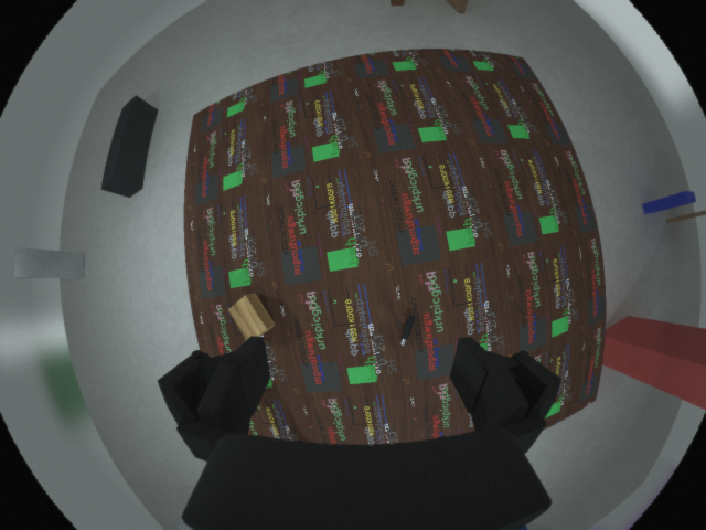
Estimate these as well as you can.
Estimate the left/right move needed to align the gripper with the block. 158mm to the left
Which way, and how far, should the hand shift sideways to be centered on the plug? 73mm to the right
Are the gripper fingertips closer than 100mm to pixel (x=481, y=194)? no
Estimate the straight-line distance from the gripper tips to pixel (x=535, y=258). around 362mm
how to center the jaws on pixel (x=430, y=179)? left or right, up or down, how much 115mm to the right and 118mm up
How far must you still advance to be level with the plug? around 203mm
